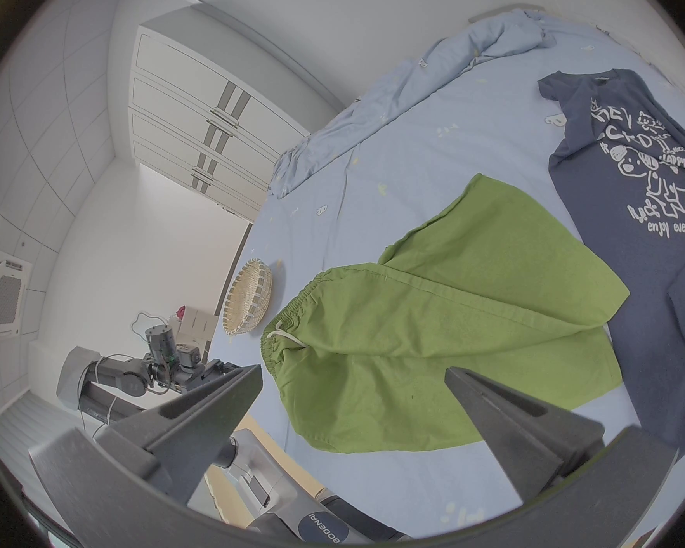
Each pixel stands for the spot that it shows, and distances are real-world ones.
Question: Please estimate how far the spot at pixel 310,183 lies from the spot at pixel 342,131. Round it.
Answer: Approximately 24 cm

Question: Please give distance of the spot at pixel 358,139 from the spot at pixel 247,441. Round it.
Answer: Approximately 96 cm

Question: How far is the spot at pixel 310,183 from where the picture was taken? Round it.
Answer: Approximately 78 cm

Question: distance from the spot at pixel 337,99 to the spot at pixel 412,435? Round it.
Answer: Approximately 194 cm

